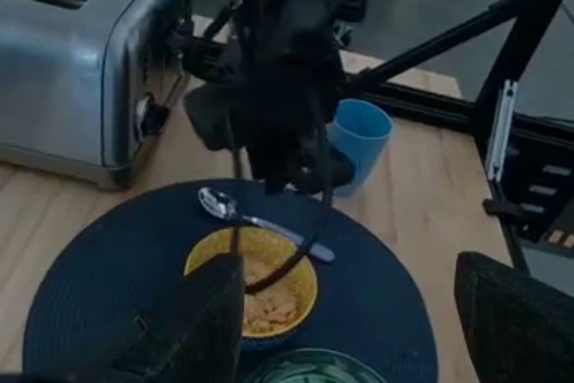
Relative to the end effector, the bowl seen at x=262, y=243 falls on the left.
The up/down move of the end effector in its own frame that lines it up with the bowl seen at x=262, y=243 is 17.0 cm down.
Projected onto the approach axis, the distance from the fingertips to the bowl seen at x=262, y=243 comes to 36.9 cm.
